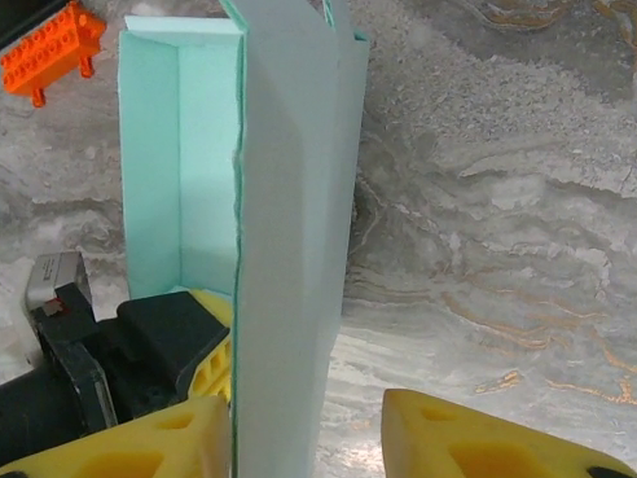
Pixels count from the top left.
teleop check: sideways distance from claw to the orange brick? Left 17.6cm
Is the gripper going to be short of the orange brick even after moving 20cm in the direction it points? Yes
